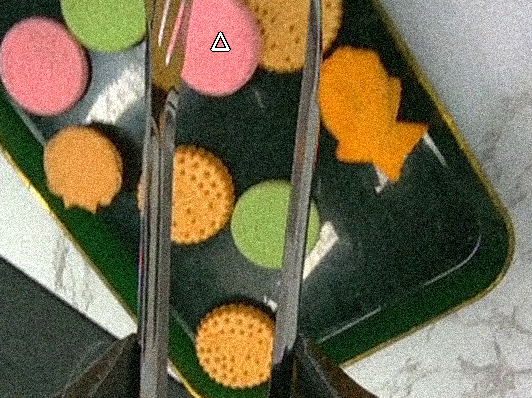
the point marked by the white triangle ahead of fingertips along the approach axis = 16.2 centimetres
